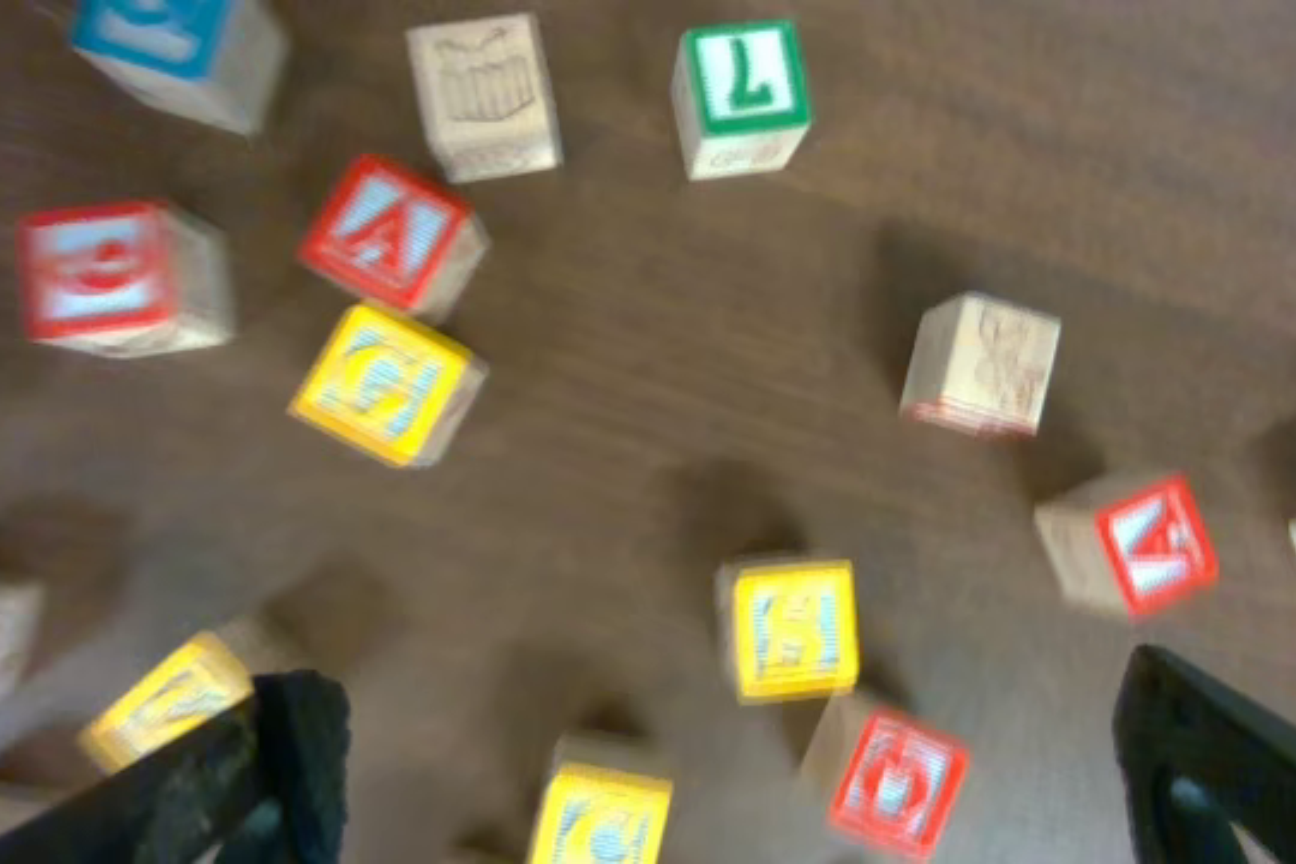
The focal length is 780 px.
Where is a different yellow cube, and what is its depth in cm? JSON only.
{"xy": [387, 394], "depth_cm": 20.0}
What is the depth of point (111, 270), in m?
0.190
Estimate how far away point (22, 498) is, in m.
0.217
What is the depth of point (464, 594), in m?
0.229
